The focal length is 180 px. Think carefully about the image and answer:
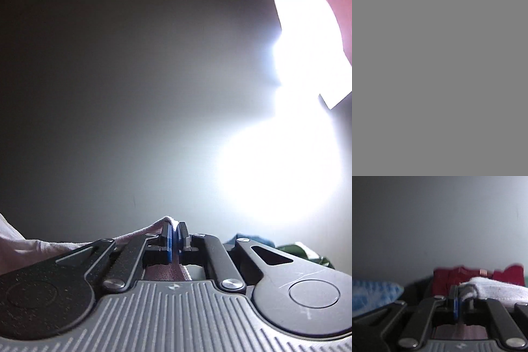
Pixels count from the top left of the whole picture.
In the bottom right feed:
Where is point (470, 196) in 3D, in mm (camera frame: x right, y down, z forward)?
(87, -196, 508)

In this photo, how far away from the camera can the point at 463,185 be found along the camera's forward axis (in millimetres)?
494

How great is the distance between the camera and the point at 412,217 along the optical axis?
57.9 cm

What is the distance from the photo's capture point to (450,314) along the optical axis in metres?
0.106

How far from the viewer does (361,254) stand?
0.698m

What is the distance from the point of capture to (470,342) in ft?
0.206

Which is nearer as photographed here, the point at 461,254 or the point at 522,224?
the point at 522,224

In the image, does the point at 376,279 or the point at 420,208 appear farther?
the point at 376,279

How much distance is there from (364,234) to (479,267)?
43.7cm

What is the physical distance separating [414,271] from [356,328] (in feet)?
2.040

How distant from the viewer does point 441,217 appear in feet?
1.838

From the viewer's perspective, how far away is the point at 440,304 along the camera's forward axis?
111mm

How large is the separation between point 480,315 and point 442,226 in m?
0.496

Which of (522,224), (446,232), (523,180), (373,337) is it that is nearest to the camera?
(373,337)

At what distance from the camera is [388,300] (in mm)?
590

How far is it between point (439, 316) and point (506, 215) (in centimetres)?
49.0

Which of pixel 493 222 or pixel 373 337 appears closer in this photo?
pixel 373 337

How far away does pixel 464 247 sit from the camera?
59.8 cm

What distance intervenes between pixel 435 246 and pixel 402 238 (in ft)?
0.394

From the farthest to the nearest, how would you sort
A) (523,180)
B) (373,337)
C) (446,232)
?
(446,232), (523,180), (373,337)

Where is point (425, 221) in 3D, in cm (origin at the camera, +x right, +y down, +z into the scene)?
(-4.8, -13.5, 57.7)

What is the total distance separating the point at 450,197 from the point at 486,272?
0.840 ft

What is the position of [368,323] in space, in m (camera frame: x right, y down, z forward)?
(-0.035, 0.029, 0.081)
